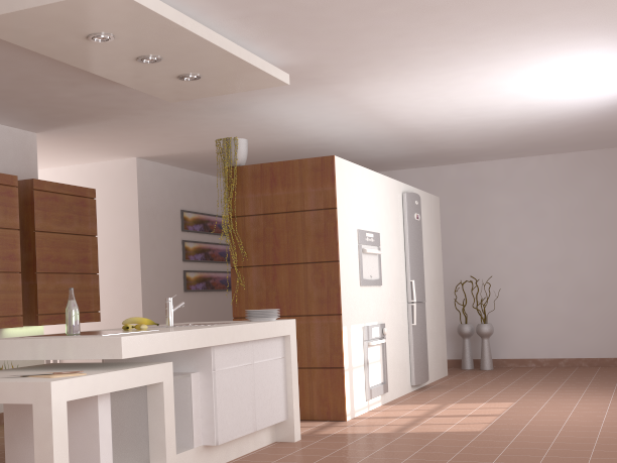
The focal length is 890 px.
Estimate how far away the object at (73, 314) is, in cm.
439.5
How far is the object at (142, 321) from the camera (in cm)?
492.8
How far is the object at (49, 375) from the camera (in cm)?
389.7
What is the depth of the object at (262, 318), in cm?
584.4
